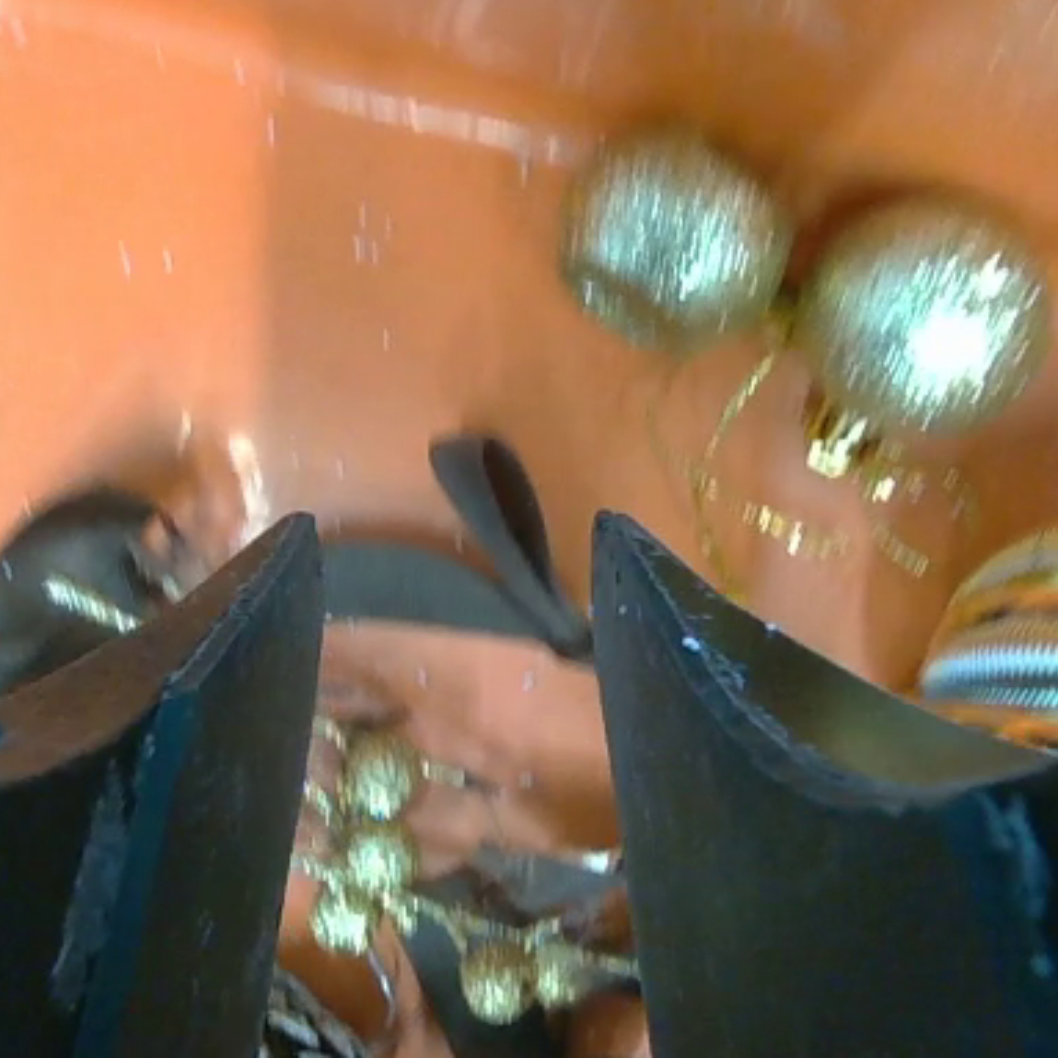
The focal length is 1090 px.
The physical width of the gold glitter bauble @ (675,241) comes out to 3.6cm.
